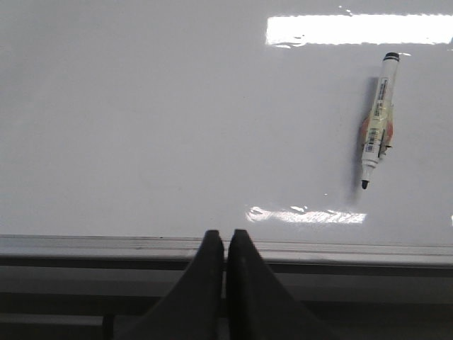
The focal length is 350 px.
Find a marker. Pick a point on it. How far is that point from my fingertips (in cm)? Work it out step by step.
Where the fingertips would meet: pixel (225, 255), depth ≈ 11.6 cm
Marker: pixel (378, 125), depth ≈ 32.7 cm
Forward = object depth − fingertip depth = 32.7 − 11.6 = 21.1 cm
Right of the fingertips ≈ 14.1 cm
Down from the fingertips ≈ -6.1 cm
Straight-line distance = √(forward² + right² + down²) = √(21.1² + 14.1² + (-6.1)²) = 26.1 cm
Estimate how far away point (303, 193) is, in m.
0.336
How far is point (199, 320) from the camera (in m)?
0.066
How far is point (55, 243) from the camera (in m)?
0.319
